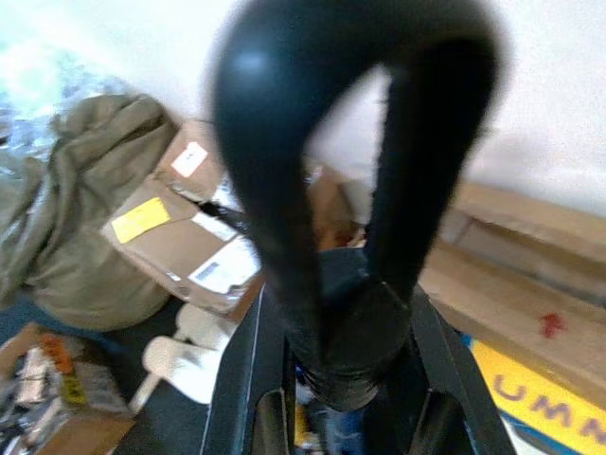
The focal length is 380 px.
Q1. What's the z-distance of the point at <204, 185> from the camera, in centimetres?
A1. about 79.1 cm

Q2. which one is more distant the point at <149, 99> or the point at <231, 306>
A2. the point at <149, 99>

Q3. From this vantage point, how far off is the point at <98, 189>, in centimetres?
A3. about 81.7 cm

